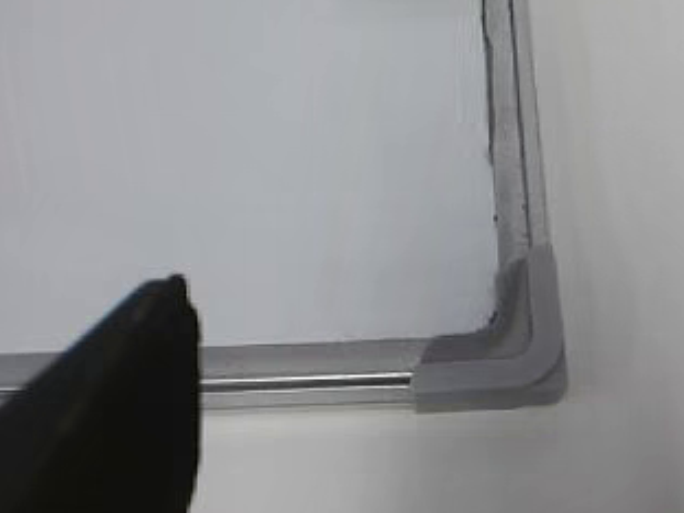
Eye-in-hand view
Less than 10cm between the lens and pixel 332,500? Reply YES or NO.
NO
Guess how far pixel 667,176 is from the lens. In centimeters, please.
36.4
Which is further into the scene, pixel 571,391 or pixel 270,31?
pixel 270,31
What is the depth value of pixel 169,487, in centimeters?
11.4
